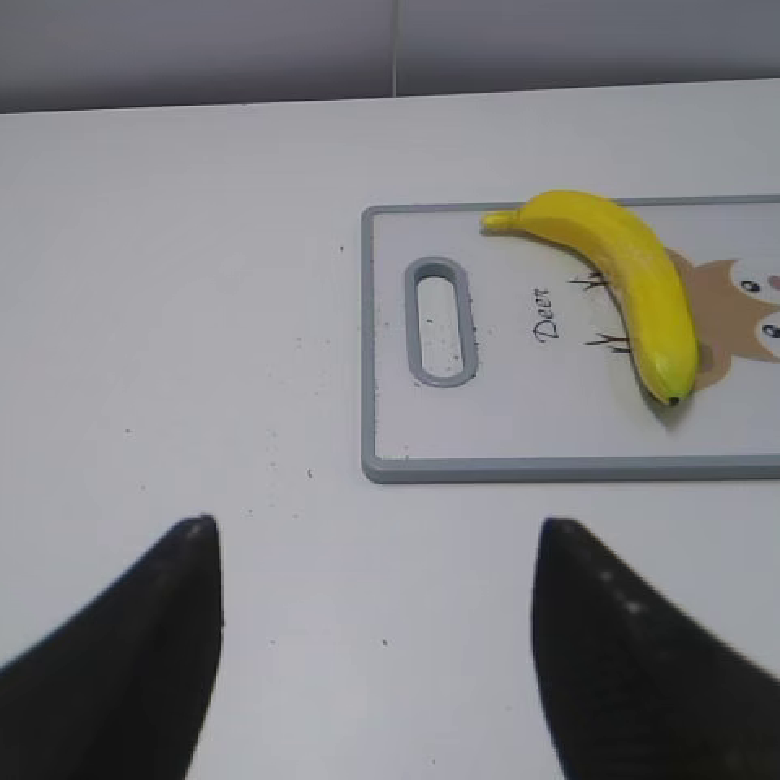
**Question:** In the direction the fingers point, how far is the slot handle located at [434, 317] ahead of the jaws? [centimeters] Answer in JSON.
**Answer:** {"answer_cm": 37}

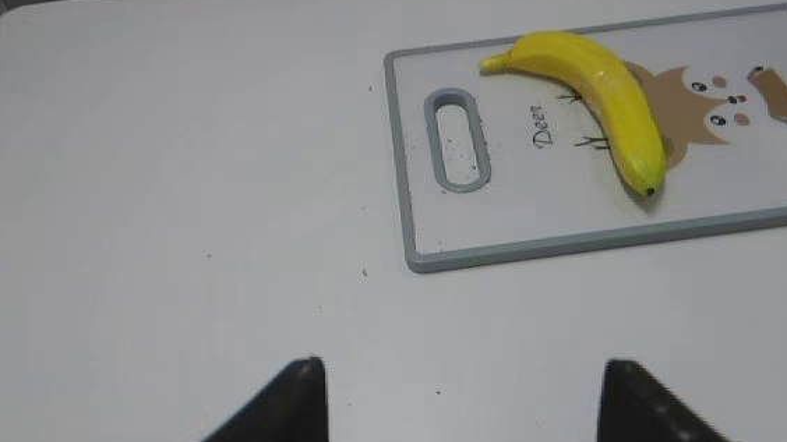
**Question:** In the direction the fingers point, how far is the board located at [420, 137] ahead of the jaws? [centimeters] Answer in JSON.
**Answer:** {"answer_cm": 41}

